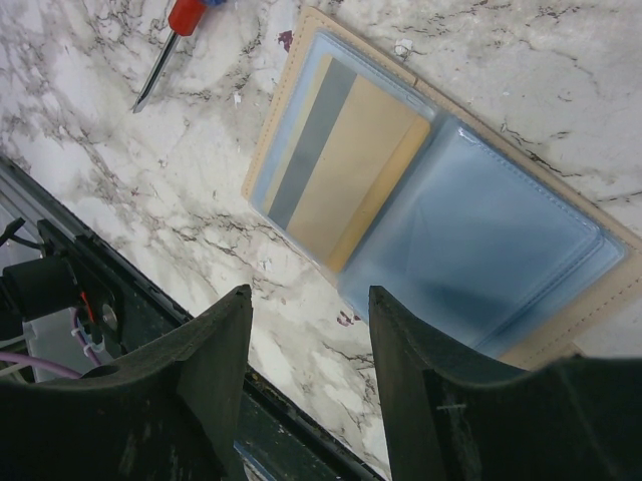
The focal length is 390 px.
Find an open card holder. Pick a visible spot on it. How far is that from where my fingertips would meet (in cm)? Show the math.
Where the fingertips would meet: at (308, 294), depth ≈ 14.9 cm
Open card holder: at (482, 230), depth ≈ 13.9 cm
Ahead = object depth - fingertip depth = 13.9 - 14.9 = -1.0 cm
Right of the fingertips ≈ 6.2 cm
Down from the fingertips ≈ -2.4 cm
Distance = sqrt(ahead^2 + right^2 + down^2) = sqrt((-1.0)^2 + 6.2^2 + (-2.4)^2) = 6.7 cm
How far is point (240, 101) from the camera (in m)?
0.212
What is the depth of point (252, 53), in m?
0.197
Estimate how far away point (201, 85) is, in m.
0.229
